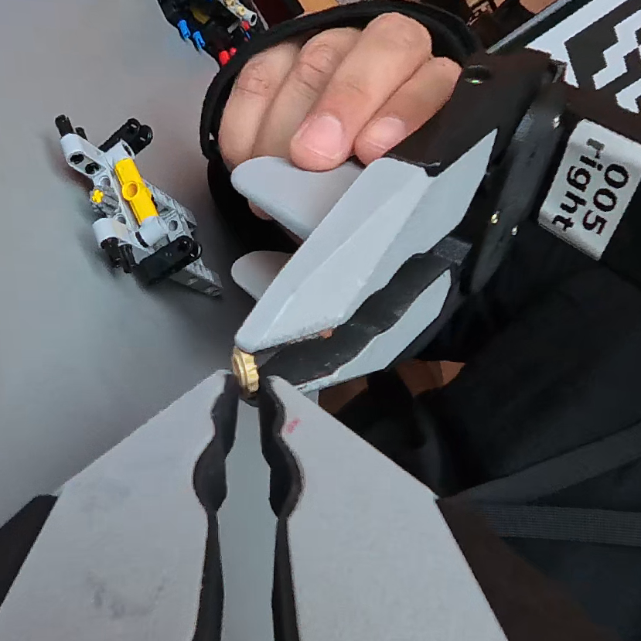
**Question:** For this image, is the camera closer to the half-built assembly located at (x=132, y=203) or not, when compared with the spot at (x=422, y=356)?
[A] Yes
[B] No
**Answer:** [A] Yes

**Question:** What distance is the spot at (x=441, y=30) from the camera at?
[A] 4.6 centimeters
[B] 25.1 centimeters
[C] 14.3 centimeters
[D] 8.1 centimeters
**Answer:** [B] 25.1 centimeters

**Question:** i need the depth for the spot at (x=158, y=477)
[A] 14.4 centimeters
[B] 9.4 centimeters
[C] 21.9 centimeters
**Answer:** [B] 9.4 centimeters

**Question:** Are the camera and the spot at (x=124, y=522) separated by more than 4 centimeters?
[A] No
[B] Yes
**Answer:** [B] Yes

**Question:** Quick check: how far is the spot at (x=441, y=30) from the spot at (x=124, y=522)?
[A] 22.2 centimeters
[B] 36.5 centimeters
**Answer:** [A] 22.2 centimeters

